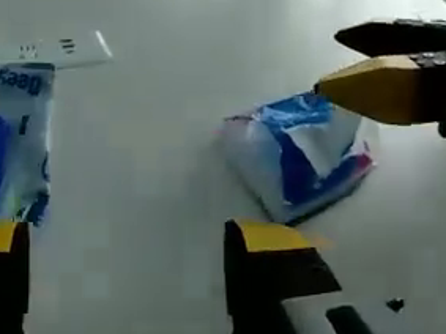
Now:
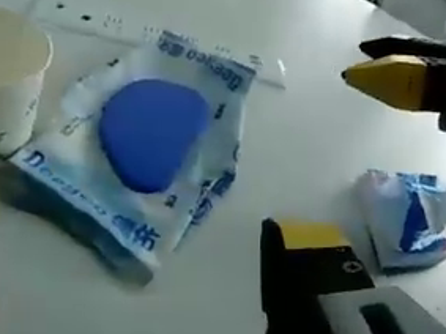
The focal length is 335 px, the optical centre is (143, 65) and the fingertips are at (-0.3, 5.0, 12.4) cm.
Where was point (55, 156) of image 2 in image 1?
out of view
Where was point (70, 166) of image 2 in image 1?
out of view
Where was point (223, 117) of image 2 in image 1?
[27, 131]
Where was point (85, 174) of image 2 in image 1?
out of view
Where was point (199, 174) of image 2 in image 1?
[12, 204]
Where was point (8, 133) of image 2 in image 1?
out of view
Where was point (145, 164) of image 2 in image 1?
out of view
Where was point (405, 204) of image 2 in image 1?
[276, 151]
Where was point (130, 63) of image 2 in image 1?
out of view
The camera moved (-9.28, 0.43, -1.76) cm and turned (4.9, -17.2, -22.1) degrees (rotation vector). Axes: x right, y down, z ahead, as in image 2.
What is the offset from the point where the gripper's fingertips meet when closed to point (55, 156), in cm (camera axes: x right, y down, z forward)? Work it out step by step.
Same point in image 1: out of view, so can't triangulate
Depth by eye ~ 18.8 cm
Right of the camera ~ -5.2 cm
Down from the camera ~ 5.4 cm
Offset = (right, down, depth) - fingertips = (-5.2, 5.4, 18.8) - (-0.3, 5.0, 12.4) = (-4.9, 0.4, 6.4) cm
Would closing now pinch that exact spot? no
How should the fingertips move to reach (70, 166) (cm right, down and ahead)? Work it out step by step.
Same point in image 1: out of view, so can't triangulate
Depth by eye ~ 18.7 cm
Right of the camera ~ -4.3 cm
Down from the camera ~ 5.9 cm
Offset = (right, down, depth) - fingertips = (-4.3, 5.9, 18.7) - (-0.3, 5.0, 12.4) = (-4.0, 0.9, 6.3) cm
Would closing now pinch that exact spot? no
